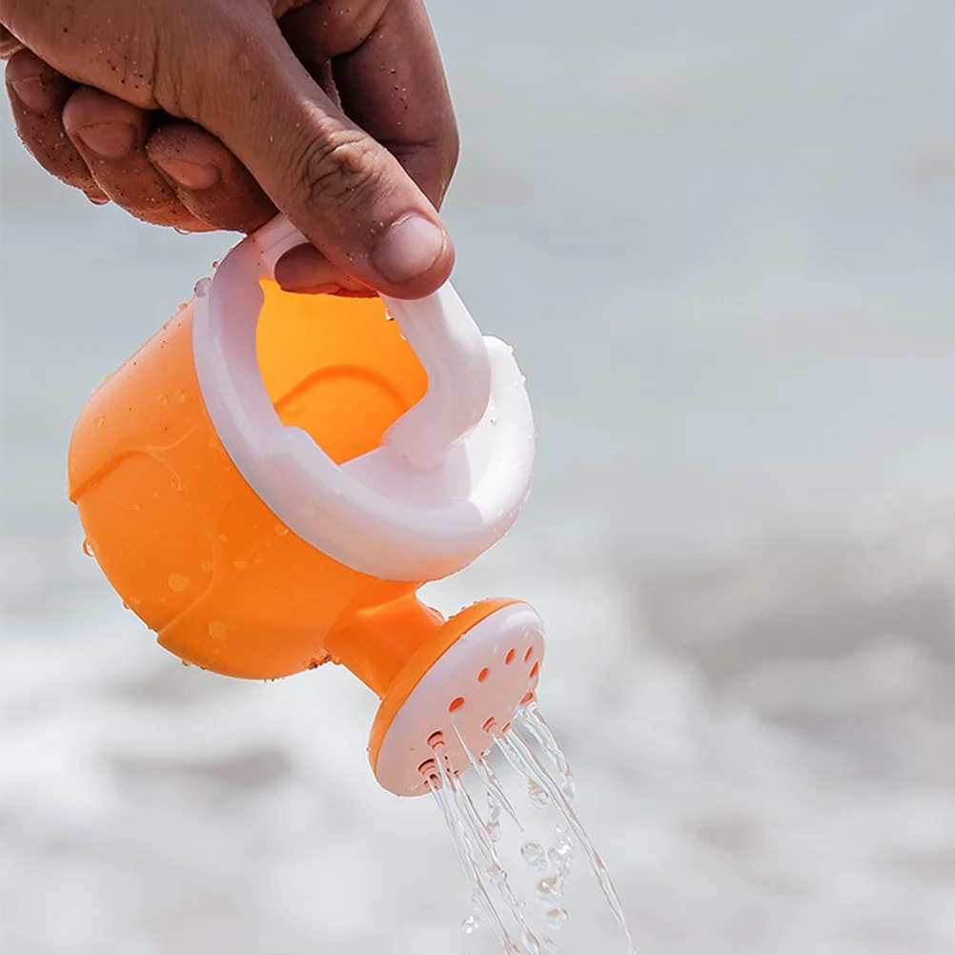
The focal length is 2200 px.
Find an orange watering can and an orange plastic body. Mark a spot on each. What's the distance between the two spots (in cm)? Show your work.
Orange watering can: pixel (322, 500), depth ≈ 41.5 cm
Orange plastic body: pixel (221, 518), depth ≈ 42.6 cm
Offset across the image ≈ 2.1 cm
Depth offset = 42.6 - 41.5 = 1.1 cm
Total distance = sqrt(offset across the image^2 + depth offset^2) = sqrt(2.1^2 + 1.1^2) = 2.4 cm
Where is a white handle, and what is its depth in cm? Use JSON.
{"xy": [418, 457], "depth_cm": 43.1}
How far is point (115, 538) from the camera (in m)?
0.441
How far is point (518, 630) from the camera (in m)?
0.446
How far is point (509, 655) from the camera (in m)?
0.447
